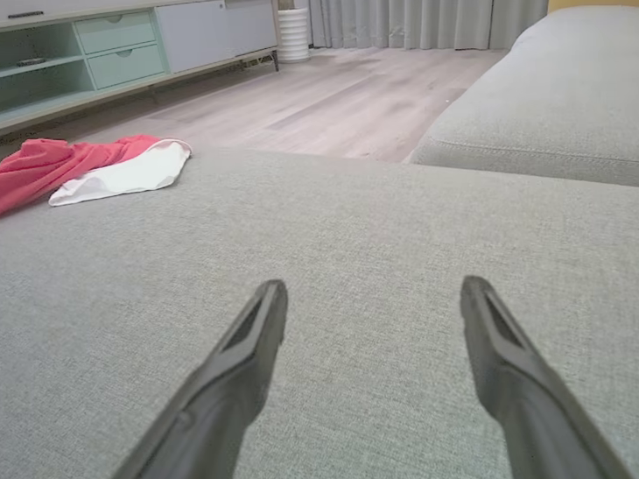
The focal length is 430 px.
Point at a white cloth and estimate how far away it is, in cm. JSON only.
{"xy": [146, 172], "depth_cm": 45.0}
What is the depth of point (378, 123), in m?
1.92
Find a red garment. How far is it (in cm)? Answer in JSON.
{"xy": [49, 162], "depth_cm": 43.8}
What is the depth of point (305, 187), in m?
0.41
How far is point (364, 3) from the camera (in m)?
3.78
